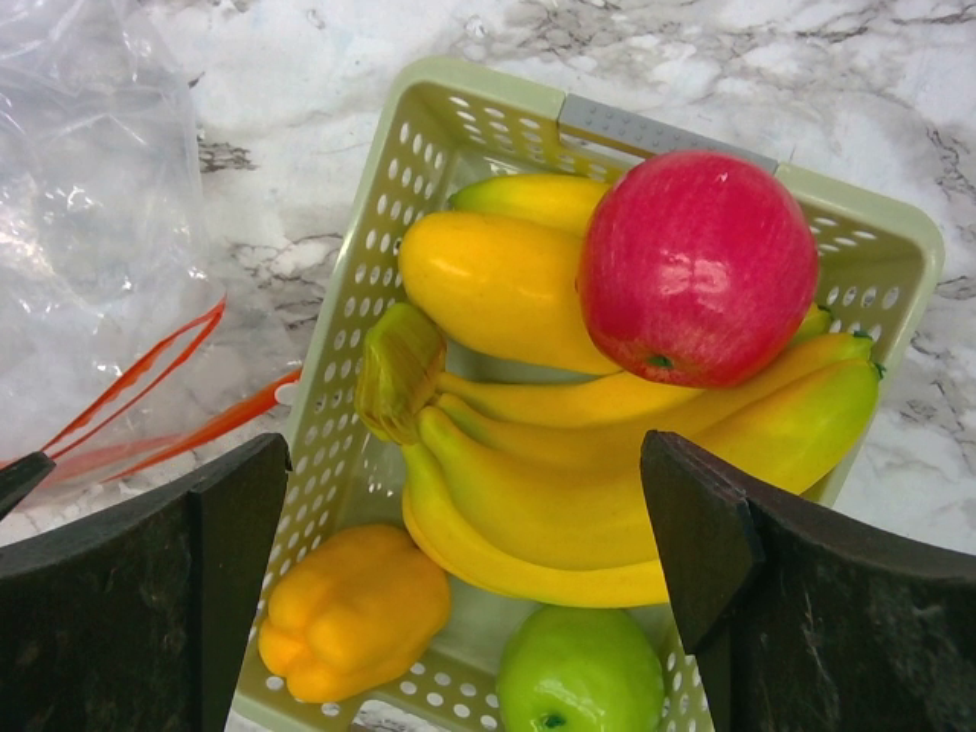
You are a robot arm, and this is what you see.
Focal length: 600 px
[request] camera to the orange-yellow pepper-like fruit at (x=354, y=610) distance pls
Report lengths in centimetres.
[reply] I'd estimate 25.7 centimetres.
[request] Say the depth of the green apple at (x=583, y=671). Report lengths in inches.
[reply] 10.3 inches, roughly.
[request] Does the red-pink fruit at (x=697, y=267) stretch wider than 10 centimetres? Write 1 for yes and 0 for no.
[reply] 0
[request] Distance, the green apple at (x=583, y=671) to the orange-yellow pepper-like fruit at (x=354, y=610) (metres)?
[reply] Estimated: 0.103 metres.
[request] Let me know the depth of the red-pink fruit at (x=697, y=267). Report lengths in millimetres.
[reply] Roughly 179 millimetres from the viewpoint.
